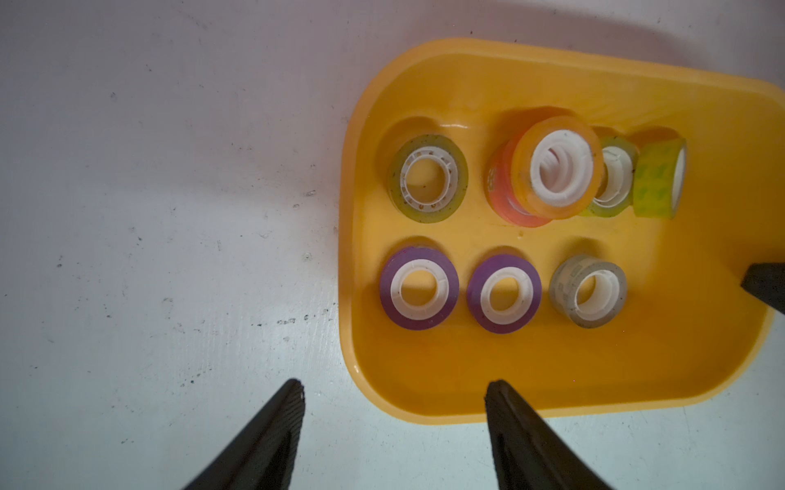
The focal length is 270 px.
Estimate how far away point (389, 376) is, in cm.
15.0
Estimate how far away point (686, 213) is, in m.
0.192
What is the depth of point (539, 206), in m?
0.160
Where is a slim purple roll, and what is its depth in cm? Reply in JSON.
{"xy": [410, 254], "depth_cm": 18.0}
